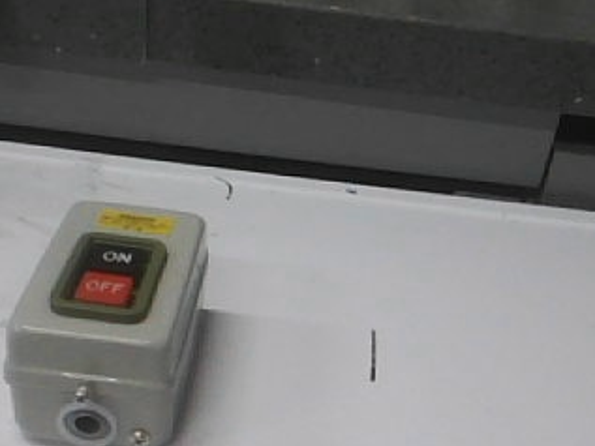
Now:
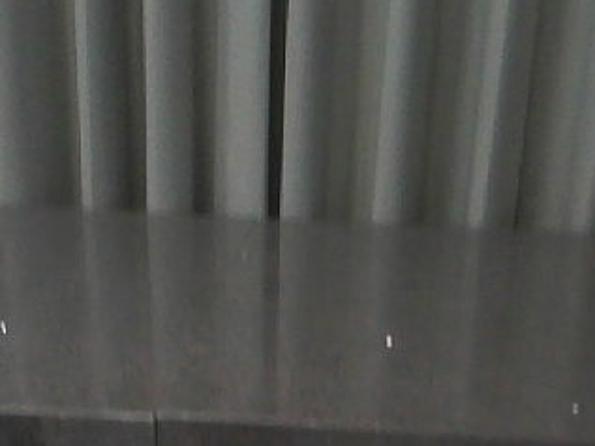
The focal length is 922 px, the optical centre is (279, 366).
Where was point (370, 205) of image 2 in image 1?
out of view
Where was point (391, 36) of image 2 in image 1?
out of view
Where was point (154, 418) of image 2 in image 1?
out of view
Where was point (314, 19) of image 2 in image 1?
out of view
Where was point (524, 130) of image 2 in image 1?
out of view
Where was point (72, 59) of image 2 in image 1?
out of view
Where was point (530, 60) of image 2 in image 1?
out of view
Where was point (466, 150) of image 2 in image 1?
out of view
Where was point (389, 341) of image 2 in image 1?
out of view
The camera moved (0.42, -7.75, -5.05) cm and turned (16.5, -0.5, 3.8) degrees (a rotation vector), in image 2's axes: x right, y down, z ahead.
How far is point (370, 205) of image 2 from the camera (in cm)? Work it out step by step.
Match in image 1: out of view, so can't triangulate
Depth: about 114.5 cm
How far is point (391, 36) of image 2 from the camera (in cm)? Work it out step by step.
Match in image 1: out of view, so can't triangulate
Depth: about 106.5 cm
